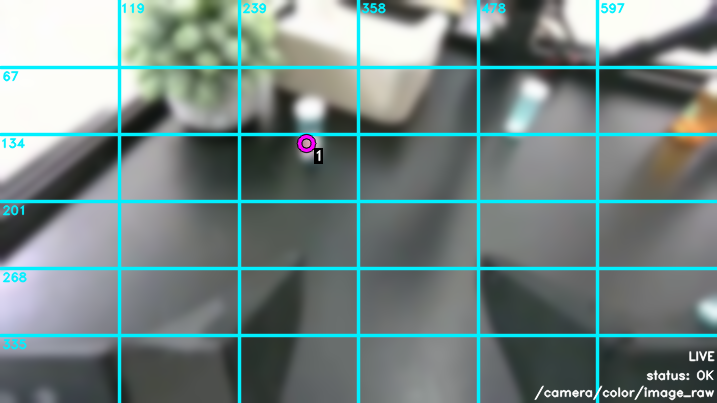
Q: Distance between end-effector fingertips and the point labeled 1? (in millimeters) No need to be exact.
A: roughly 261 millimeters
